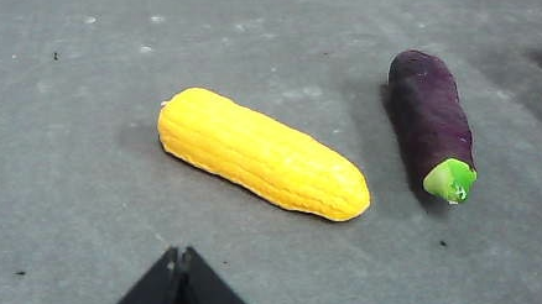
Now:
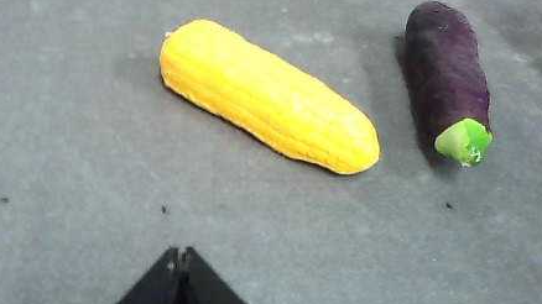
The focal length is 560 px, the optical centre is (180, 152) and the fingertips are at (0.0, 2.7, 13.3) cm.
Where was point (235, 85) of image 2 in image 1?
[229, 145]
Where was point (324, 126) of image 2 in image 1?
[315, 177]
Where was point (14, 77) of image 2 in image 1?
[25, 155]
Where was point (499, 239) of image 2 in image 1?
[494, 271]
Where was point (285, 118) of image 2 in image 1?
[277, 172]
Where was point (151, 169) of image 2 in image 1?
[156, 232]
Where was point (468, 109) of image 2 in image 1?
[450, 149]
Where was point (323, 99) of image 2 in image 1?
[311, 152]
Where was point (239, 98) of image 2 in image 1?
[234, 157]
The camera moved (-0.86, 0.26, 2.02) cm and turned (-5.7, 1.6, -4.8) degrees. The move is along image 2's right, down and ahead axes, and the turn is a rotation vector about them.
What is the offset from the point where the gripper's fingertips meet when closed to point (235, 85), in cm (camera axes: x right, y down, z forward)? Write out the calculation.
In image 1: (229, 145)
Lens distortion: small
Corrected for the turn = (229, 145) rotated by (5.7, -1.6, 4.8) degrees = (216, 93)
Shift in x = 216 − 235 = -19 px
Pixels from centre = 216 − 180 = 36 px
Depth = (focal length × move right − pixels from centre × move ahead) ÷ shift = (560 × (-0.86) − 36 × 2.02) ÷ (-19) = (-481.6 − 72.72) ÷ (-19) = -554.32 ÷ (-19) = 29.2 cm
Right of the camera = (x − centre x) × depth ÷ focal length = (235 − 180) × 29.2 ÷ 560 = 2.9 cm
Down from the camera = (y − centre y) × depth ÷ focal length = (85 − 152) × 29.2 ÷ 560 = -3.5 cm
From the fingertips = (right, down, depth) − fingertips = (2.9, -3.5, 29.2) − (0.0, 2.7, 13.3) = (2.9, -6.2, 15.9) cm
If I closed now, would that point be between the fingertips? no
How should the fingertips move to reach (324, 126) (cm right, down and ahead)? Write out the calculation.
In image 1: (315, 177)
Lens distortion: small
Corrected for the turn = (315, 177) rotated by (5.7, -1.6, 4.8) degrees = (298, 132)
Shift in x = 298 − 324 = -26 px
Pixels from centre = 298 − 180 = 118 px
Depth = (focal length × move right − pixels from centre × move ahead) ÷ shift = (560 × (-0.86) − 118 × 2.02) ÷ (-26) = (-481.6 − 238.36) ÷ (-26) = -719.96 ÷ (-26) = 27.7 cm
Right of the camera = (x − centre x) × depth ÷ focal length = (324 − 180) × 27.7 ÷ 560 = 7.1 cm
Down from the camera = (y − centre y) × depth ÷ focal length = (126 − 152) × 27.7 ÷ 560 = -1.3 cm
From the fingertips = (right, down, depth) − fingertips = (7.1, -1.3, 27.7) − (0.0, 2.7, 13.3) = (7.1, -4.0, 14.4) cm
If I closed now, would that point be between the fingertips? no
